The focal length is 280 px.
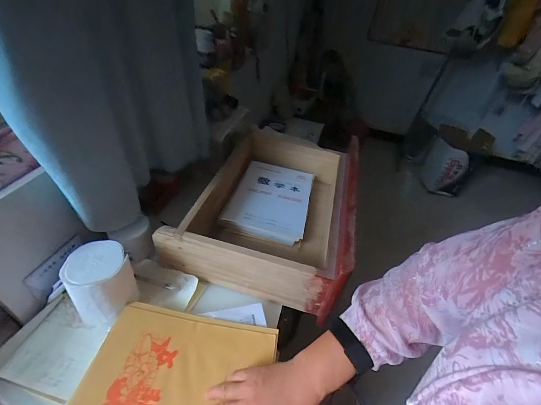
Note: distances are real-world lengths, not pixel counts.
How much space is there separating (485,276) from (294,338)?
434 millimetres

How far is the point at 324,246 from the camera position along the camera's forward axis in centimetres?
66.6

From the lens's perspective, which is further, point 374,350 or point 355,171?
point 355,171

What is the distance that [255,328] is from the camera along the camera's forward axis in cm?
47.6

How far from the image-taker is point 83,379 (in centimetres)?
38.5

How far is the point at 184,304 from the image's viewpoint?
0.53 m

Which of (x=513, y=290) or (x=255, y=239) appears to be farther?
(x=255, y=239)

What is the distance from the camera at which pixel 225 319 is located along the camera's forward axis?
486 millimetres

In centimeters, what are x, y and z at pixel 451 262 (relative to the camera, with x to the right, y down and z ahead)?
(20.1, 6.6, 31.4)

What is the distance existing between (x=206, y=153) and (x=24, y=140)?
1.272 ft

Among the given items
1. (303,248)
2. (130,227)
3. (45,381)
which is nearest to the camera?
(45,381)

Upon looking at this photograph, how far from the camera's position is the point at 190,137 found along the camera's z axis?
0.67 metres

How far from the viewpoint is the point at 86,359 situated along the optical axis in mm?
435

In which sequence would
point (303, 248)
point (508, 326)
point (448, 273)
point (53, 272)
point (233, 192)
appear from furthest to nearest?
point (233, 192) → point (303, 248) → point (53, 272) → point (448, 273) → point (508, 326)

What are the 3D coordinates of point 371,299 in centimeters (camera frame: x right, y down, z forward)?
(13.0, 12.5, 36.4)

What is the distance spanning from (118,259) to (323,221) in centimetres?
47.3

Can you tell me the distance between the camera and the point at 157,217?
2.204ft

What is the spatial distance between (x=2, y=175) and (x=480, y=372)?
58.7 centimetres

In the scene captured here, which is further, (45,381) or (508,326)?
(45,381)

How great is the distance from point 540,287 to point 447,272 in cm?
9.4

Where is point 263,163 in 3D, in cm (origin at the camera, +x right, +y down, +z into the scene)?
(-2.1, -11.5, 82.4)

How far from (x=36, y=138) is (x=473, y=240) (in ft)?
1.79

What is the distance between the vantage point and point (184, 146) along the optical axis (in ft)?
2.19
